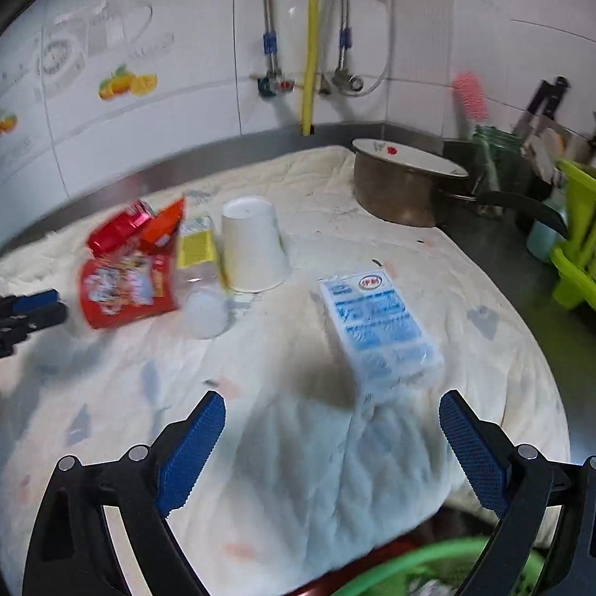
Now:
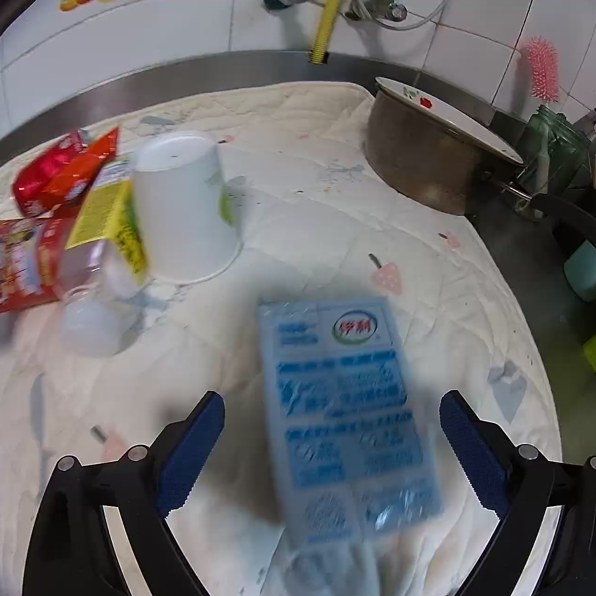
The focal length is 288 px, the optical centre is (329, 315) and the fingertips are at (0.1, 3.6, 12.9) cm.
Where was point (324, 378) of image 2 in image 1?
[359, 305]
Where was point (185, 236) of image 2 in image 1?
[260, 259]
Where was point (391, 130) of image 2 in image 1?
[370, 178]
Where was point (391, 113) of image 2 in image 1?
[367, 166]
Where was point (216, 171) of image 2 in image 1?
[275, 218]
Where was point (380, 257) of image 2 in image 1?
[380, 260]
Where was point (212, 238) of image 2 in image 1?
[275, 261]
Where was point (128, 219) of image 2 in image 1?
[216, 253]
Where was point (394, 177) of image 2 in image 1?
[379, 210]
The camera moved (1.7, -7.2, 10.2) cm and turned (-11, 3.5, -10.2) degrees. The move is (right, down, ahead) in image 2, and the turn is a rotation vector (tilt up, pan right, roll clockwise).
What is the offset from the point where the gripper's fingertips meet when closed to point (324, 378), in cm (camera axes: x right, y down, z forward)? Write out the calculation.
Same point in image 1: (359, 305)
Lens distortion: small
With the camera's turn undone = (359, 305) rotated by (11, -3.5, 10.2) degrees = (348, 253)
Shift in y = 253 - 378 = -125 px
Pixels from centre = 253 - 315 = -62 px
Depth = (focal length · move down - pixels from centre · move ahead) / shift = (288 · (-7.2) - (-62) · 10.2) / (-125) = (-2073.6 - (-632.4)) / (-125) = -1441.2 / (-125) = 11.5 cm
Right of the camera = (x - centre x) · depth / focal length = (324 - 329) · 11.5 / 288 = -0.2 cm
Down from the camera = (y - centre y) · depth / focal length = (378 - 315) · 11.5 / 288 = 2.5 cm
Offset = (right, down, depth) - fingertips = (-0.2, 2.5, 11.5) - (0.1, 3.6, 12.9) = (-0.3, -1.1, -1.4) cm
Would closing now pinch that exact spot? maybe
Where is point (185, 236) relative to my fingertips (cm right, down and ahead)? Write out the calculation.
Same point in image 1: (260, 259)
Lens distortion: too large to triangulate
Estimated depth ≈ 14.8 cm
Right of the camera ≈ -8.4 cm
Down from the camera ≈ -4.6 cm
Offset = (right, down, depth) - fingertips = (-8.4, -4.6, 14.8) - (0.1, 3.6, 12.9) = (-8.5, -8.2, 1.9) cm
Would closing now pinch that exact spot? no
